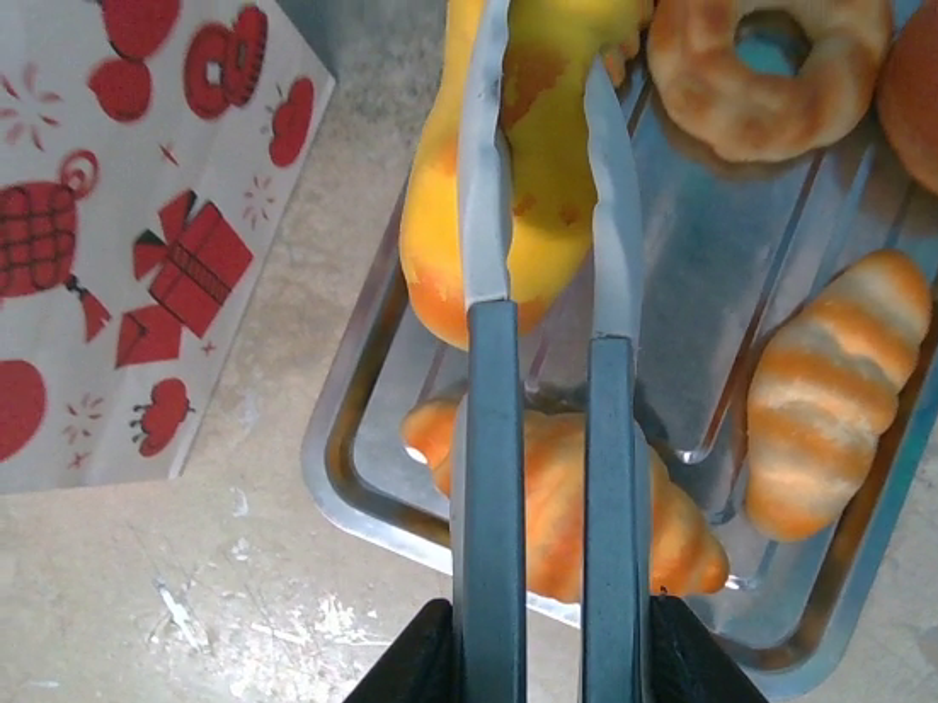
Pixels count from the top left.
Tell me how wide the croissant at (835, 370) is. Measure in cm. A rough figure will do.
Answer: 6
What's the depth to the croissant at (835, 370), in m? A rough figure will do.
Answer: 0.27
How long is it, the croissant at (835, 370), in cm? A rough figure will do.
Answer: 13
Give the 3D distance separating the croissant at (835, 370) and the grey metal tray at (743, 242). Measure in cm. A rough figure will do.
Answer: 8
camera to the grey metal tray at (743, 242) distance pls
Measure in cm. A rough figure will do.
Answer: 31
